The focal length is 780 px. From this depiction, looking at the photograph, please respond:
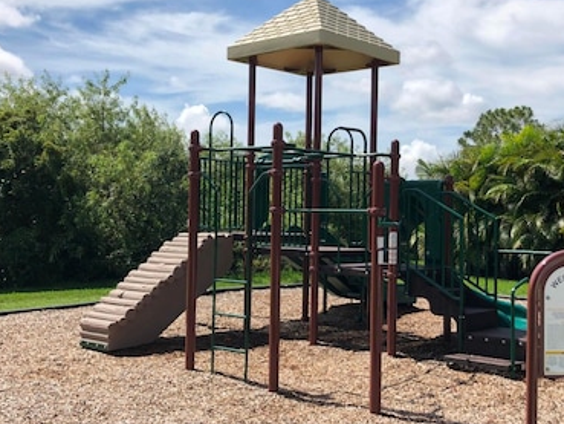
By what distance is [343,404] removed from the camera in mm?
6205

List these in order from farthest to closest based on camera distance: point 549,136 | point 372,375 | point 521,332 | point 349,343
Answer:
1. point 549,136
2. point 349,343
3. point 521,332
4. point 372,375

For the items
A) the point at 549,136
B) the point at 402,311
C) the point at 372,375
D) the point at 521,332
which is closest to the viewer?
the point at 372,375

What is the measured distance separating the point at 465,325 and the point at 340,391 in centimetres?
174

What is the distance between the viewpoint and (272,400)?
6338mm

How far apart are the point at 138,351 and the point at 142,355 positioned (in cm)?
27

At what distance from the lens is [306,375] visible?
7.34m

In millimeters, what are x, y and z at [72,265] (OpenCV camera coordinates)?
(-4841, 1237, 18226)

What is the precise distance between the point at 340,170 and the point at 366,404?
41.7 ft

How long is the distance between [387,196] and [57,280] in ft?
37.3

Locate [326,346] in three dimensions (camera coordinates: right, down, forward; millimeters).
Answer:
(507, 1532, 8855)

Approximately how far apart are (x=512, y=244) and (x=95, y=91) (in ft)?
63.3

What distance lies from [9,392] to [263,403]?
2.12 m

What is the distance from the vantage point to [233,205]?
923cm

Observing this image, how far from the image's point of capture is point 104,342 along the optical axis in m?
8.36

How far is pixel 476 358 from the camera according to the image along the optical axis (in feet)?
24.0

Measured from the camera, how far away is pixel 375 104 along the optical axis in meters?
9.85

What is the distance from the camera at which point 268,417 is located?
5811mm

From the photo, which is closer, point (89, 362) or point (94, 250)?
point (89, 362)

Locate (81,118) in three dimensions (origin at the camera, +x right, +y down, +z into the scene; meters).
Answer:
(-7.70, -3.59, 30.24)

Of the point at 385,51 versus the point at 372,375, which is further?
the point at 385,51

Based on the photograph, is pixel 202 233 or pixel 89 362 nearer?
pixel 89 362

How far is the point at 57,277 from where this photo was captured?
1797 cm
